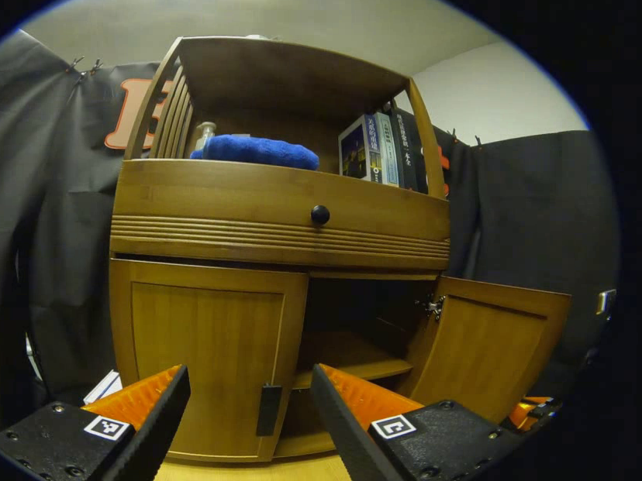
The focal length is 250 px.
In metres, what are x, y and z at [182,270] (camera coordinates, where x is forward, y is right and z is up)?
(0.269, -0.169, -0.042)

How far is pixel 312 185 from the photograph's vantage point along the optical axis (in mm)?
329

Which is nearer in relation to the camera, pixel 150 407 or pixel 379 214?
pixel 150 407

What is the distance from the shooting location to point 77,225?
43.5 centimetres

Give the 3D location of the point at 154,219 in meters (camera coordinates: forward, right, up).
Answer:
(0.255, -0.202, 0.033)

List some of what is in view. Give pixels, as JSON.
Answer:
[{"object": "white wall", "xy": [500, 97]}, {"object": "pale ceiling", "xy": [298, 12]}]

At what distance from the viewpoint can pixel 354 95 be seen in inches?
23.53

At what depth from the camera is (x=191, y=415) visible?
11.16 inches

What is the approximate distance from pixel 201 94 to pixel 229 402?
2.834 ft

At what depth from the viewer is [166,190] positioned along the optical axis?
0.262 m

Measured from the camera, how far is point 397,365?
436 mm

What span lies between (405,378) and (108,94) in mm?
1243

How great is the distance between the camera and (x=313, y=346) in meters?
0.545

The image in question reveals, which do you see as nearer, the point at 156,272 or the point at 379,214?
the point at 156,272

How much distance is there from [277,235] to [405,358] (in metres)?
0.404

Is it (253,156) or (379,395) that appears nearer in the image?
(379,395)

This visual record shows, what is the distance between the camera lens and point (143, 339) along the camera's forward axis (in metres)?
0.254

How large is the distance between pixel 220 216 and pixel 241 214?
26 millimetres
